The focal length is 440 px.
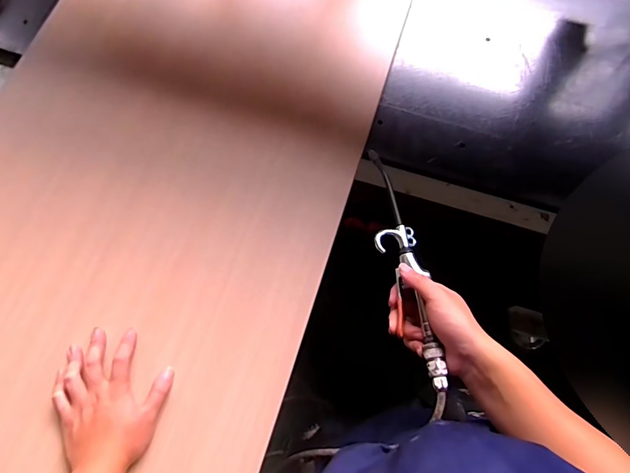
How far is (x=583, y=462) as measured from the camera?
0.40m

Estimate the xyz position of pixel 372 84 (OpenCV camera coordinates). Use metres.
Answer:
(0.100, -0.261, 0.748)

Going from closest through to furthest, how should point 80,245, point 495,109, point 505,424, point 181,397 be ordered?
point 505,424, point 181,397, point 80,245, point 495,109

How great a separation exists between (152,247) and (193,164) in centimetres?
14.3

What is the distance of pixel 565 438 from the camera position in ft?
1.35

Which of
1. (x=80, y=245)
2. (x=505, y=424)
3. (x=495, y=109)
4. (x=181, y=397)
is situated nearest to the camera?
(x=505, y=424)

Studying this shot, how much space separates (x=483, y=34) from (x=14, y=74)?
31.91 inches

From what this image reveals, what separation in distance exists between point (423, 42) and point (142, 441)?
0.77 meters

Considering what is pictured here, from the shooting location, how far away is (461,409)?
1.812 feet

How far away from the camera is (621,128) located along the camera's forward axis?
0.74 metres

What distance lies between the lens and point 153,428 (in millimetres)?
559

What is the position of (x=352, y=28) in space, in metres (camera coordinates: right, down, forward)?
(0.070, -0.382, 0.805)

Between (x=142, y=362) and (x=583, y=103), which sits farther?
(x=583, y=103)

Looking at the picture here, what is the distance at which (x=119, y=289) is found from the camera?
2.097 ft

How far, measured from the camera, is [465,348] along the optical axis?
0.45 metres

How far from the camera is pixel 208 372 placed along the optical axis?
1.980 feet

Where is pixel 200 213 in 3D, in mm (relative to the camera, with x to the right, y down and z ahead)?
(-170, -34, 679)

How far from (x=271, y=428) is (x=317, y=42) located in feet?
2.06

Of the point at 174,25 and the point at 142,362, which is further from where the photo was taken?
the point at 174,25

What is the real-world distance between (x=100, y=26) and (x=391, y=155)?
0.55m

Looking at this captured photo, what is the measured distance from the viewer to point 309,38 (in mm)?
780

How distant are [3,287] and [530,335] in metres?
1.41
